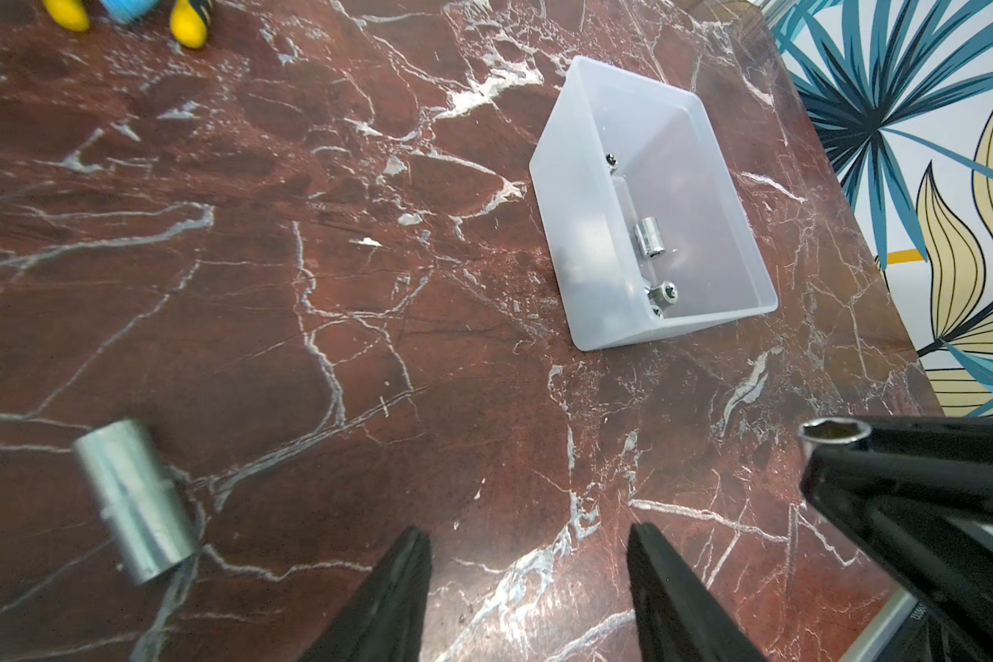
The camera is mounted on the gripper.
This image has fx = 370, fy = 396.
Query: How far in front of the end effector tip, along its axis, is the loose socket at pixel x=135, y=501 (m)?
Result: 0.020 m ahead.
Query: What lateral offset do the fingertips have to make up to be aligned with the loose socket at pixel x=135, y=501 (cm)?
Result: About 12.5 cm left.
